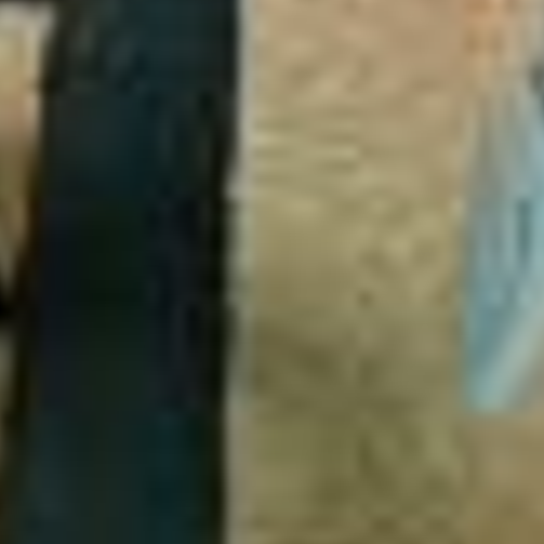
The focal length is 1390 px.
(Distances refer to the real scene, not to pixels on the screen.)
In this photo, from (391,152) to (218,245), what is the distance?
220 millimetres

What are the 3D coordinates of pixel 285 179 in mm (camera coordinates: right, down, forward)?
(4, -26, 386)

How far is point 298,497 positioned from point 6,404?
174mm

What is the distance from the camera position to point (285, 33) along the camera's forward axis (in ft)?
1.373

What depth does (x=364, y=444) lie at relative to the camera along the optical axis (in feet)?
1.108

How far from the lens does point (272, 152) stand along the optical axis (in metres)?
0.391

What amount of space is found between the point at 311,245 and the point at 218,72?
0.592 ft

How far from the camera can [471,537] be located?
1.062 feet

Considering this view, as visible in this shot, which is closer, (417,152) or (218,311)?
(218,311)

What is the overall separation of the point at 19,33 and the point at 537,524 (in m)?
0.210

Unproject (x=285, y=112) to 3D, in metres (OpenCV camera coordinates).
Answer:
(0.004, -0.045, 0.400)

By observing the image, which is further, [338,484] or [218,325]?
[338,484]

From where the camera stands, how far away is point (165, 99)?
18.8cm

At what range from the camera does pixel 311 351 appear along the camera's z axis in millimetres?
353

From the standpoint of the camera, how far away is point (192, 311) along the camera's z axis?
169mm

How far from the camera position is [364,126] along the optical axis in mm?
397

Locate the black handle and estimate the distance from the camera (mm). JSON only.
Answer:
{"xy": [112, 404], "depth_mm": 159}

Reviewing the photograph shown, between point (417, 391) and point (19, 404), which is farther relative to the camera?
point (417, 391)
